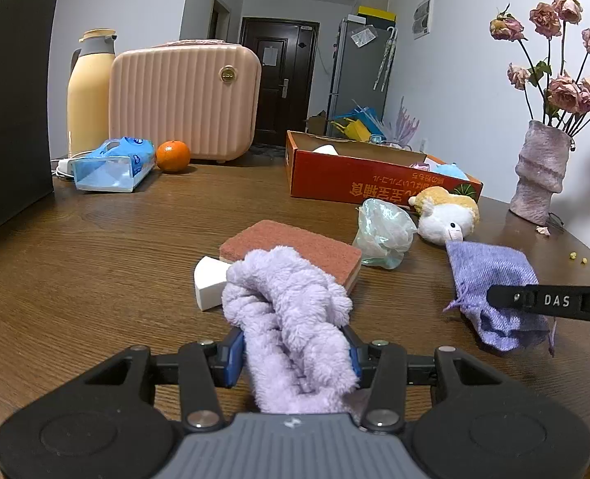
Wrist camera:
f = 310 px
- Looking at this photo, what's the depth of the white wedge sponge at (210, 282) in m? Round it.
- 0.21 metres
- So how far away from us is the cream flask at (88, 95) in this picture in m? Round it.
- 0.50 metres
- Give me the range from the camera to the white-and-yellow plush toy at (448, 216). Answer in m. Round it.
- 0.35 metres
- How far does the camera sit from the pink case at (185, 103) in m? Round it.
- 0.51 metres
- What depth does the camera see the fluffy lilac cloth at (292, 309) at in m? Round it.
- 0.12 metres
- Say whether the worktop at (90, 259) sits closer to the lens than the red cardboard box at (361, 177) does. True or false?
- true
